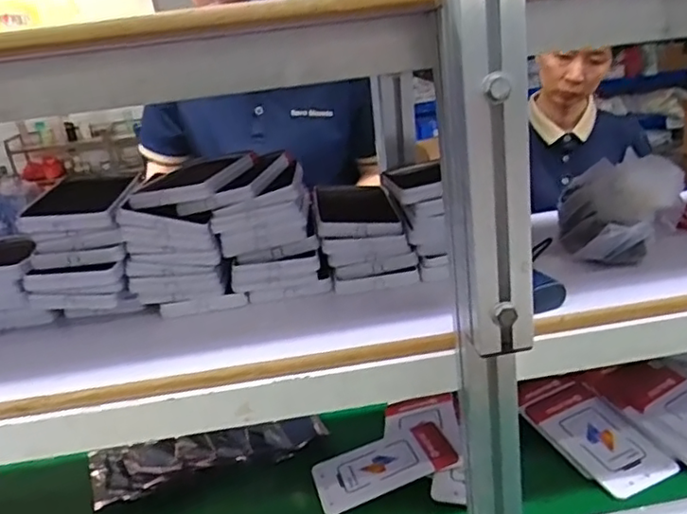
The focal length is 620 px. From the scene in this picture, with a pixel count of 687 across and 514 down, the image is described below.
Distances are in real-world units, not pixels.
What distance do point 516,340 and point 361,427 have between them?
396 millimetres

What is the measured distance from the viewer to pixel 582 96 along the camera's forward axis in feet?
4.229

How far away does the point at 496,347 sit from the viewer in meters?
0.438

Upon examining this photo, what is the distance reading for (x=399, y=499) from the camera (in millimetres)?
657

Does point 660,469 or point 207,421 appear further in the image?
point 660,469

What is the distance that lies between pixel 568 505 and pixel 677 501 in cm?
10.6

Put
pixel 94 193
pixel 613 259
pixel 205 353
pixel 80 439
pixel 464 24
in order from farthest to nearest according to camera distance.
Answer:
pixel 94 193 > pixel 205 353 > pixel 613 259 > pixel 80 439 > pixel 464 24

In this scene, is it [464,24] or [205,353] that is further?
[205,353]

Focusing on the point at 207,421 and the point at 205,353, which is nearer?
the point at 207,421

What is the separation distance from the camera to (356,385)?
1.819ft

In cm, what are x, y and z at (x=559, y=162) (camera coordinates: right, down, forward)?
(49.3, -21.5, 140.5)

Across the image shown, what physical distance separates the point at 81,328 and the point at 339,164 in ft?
2.097

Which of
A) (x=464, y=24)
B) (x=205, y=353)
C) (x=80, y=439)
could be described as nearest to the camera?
(x=464, y=24)

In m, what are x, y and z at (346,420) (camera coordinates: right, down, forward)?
(0.004, 0.212, 0.793)

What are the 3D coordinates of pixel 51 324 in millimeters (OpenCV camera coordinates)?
(-304, 70, 654)

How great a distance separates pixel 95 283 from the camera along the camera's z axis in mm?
611

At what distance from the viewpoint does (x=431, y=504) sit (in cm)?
63.9

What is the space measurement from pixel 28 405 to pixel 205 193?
0.239 meters

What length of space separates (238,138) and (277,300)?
0.526m

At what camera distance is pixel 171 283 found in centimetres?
61.9

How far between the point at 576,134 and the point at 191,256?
102.3 cm

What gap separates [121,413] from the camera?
1.673 feet

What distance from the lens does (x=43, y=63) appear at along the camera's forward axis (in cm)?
43.1
